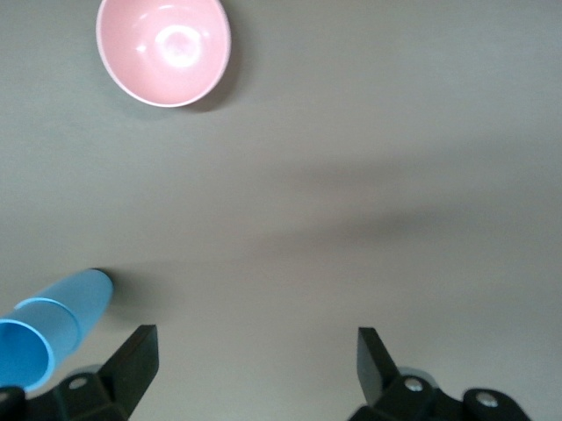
Question: How much do the fingers need to go left or right to get in line with the sky-blue cup seen at (47, 326) in inches? A rough figure will do.
Answer: Left by 9 inches.

Question: fingertips to the sky-blue cup seen at (47, 326), forward component along the approach axis only in inches? A rough figure will do.
Answer: 7 inches.

